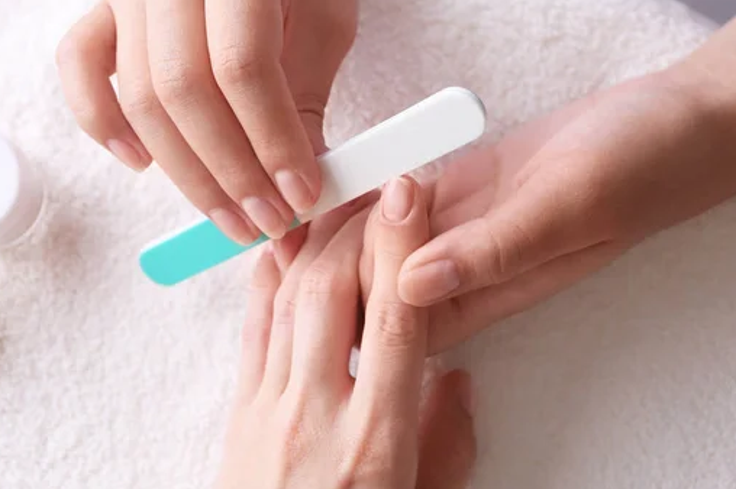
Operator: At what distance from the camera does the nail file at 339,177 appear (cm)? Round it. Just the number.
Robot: 46
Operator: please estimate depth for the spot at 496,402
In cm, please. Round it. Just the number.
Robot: 53
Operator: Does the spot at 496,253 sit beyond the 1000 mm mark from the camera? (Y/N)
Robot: N
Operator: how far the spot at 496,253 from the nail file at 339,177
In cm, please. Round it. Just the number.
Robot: 6
